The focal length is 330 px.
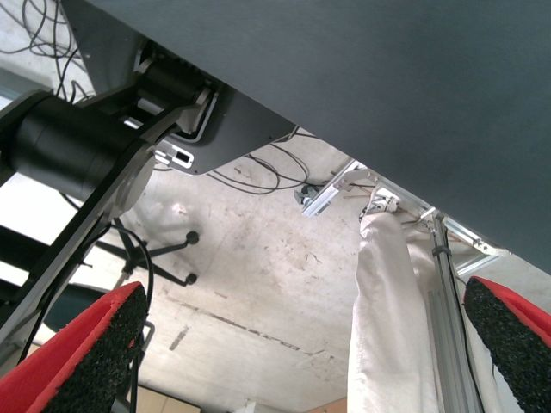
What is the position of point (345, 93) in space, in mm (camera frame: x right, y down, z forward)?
(37, -65, 180)

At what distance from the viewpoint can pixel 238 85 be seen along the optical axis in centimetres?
19.0

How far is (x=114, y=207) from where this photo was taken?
46.5 centimetres

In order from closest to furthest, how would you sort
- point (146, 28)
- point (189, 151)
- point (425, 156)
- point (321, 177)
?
point (146, 28)
point (425, 156)
point (189, 151)
point (321, 177)

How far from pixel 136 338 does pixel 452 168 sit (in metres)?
0.190

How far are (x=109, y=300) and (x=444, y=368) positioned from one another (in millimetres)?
940

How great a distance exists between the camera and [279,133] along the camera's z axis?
906mm

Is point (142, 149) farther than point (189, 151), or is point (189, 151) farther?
point (189, 151)

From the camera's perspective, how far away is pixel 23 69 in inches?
51.75

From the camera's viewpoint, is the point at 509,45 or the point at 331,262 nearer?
the point at 509,45

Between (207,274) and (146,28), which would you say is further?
(207,274)

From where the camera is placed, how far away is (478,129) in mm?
180

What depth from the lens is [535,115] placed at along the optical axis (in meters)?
0.169

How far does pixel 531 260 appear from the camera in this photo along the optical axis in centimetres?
23.6

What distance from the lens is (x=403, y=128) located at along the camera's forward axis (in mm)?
188

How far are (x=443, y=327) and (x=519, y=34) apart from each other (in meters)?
0.897

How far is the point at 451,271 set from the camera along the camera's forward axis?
998 millimetres

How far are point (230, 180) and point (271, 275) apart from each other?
75.1cm

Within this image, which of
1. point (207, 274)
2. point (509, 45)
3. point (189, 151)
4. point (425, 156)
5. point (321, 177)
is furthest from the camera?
point (207, 274)

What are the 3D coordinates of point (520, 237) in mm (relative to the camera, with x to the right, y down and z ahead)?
(165, 17, 223)

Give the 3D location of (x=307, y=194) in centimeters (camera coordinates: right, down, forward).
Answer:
(12.5, -7.1, 138.0)

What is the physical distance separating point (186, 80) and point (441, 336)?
92.9 cm

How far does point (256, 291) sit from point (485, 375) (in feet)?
5.141
